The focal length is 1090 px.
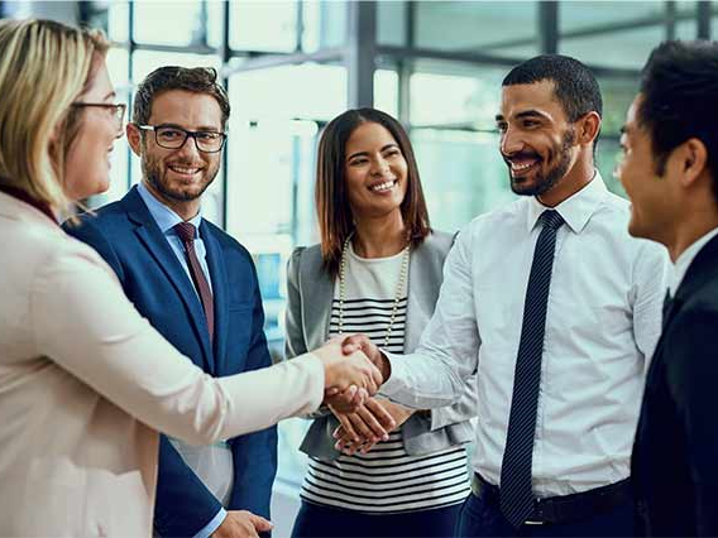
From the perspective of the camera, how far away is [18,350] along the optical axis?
1565 millimetres

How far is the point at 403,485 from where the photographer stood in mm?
2619

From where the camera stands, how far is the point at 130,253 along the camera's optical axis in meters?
2.29

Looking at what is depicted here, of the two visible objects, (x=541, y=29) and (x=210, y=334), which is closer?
(x=210, y=334)

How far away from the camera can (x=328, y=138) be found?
9.42ft

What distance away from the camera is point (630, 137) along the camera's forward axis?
1663mm

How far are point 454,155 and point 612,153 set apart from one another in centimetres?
102

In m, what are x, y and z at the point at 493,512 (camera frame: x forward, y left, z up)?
(2.18, -0.27, -0.49)

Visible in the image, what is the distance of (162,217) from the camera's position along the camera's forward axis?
7.93ft

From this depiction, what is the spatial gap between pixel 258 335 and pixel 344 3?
153 inches

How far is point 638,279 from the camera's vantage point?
214cm

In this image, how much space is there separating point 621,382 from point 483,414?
317 mm

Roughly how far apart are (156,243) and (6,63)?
778 mm

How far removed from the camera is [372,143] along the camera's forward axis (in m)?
2.82

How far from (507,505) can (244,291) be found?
2.58ft

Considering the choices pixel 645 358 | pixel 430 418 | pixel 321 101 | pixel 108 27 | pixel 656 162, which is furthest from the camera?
pixel 108 27

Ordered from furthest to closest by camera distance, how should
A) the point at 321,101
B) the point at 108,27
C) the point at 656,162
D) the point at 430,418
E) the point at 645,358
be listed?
the point at 108,27 > the point at 321,101 > the point at 430,418 > the point at 645,358 > the point at 656,162

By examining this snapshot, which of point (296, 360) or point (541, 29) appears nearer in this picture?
point (296, 360)

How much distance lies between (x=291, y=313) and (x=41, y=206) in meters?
1.26

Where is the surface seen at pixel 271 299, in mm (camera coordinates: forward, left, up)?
(6835, 551, -194)

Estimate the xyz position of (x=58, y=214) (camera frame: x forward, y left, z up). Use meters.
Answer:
(1.71, 0.47, 0.09)

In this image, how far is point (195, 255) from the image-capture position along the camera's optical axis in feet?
8.00
